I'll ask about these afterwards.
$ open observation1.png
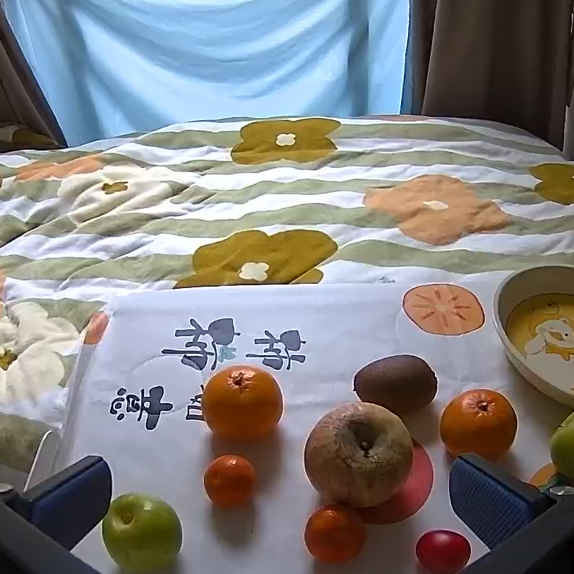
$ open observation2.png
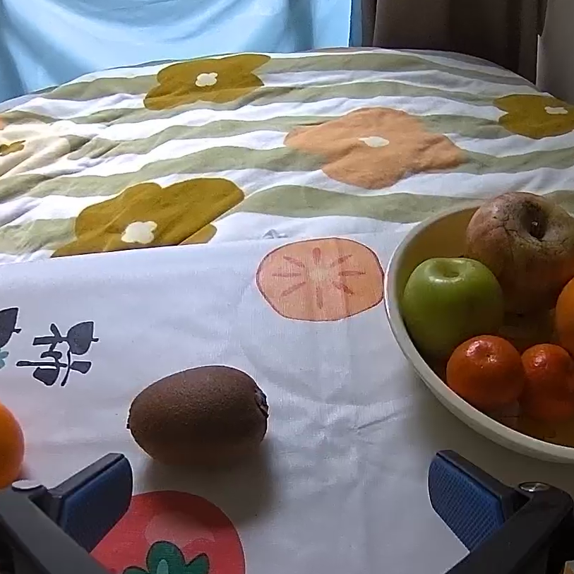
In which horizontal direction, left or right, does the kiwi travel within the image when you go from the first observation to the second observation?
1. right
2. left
2
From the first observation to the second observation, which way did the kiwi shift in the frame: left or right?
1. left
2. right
1
